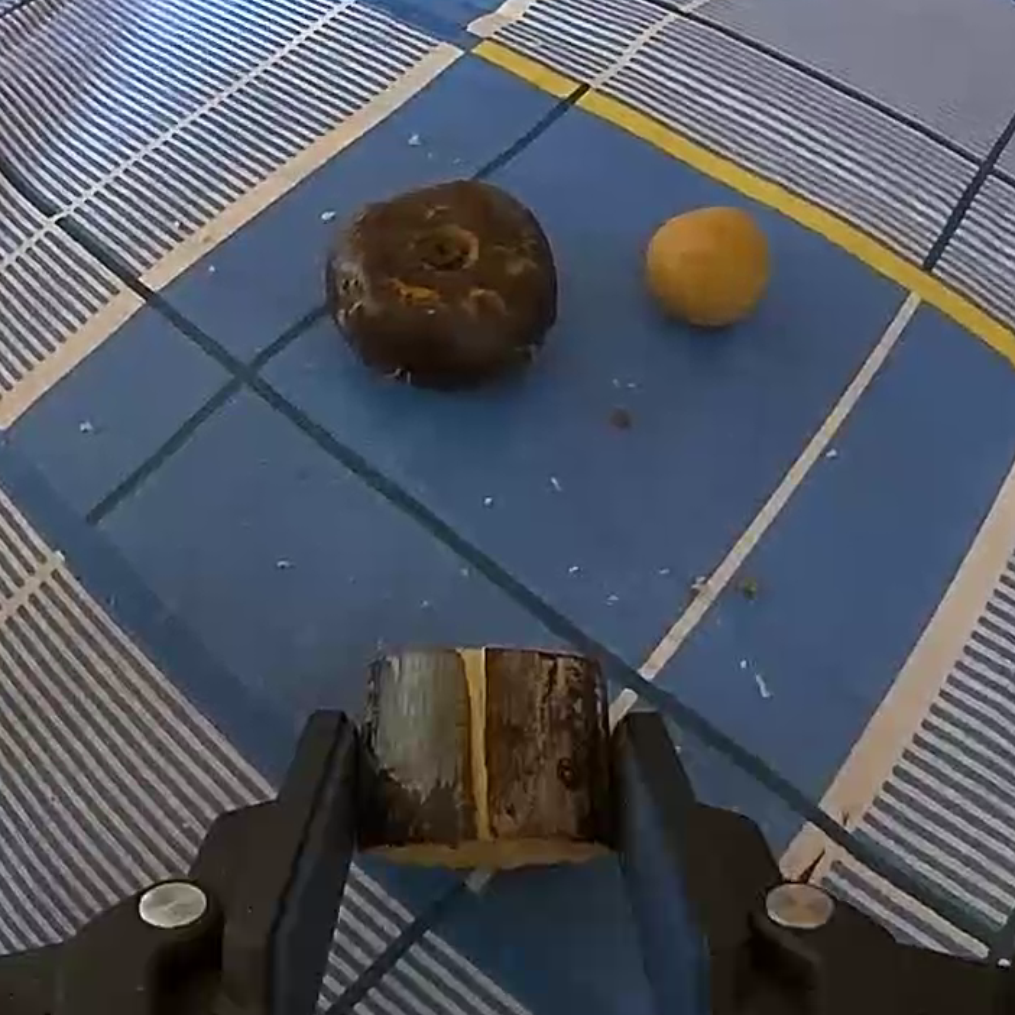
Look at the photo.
<question>If the aim is to nudge the small yellow fruit @ <706, 268> so it ends up further from the dark round fruit @ <441, 282>, should the gripper contact the small yellow fruit @ <706, 268> on its left or right side from the camera's perspective?</question>
<answer>left</answer>
<question>Which side of the dark round fruit @ <441, 282> is the inner side, facing the small yellow fruit @ <706, 268>, in the image, left or right?</question>
<answer>right</answer>
<question>If the robot collected items in top-down order as shown in the photo, which of the short brown bark-skinned stub or the small yellow fruit @ <706, 268> would be collected earlier?</question>
<answer>the small yellow fruit</answer>
<question>Is it correct to say that the small yellow fruit @ <706, 268> sits farther from the camera than the short brown bark-skinned stub?</question>
<answer>yes</answer>
<question>Which would a tape measure from the camera show a bigger reading for, the short brown bark-skinned stub or the small yellow fruit @ <706, 268>?</question>
<answer>the small yellow fruit</answer>
<question>Suppose you trimmed away the left half of the picture. Would most of the cloth @ <937, 503> remain?</question>
<answer>yes</answer>
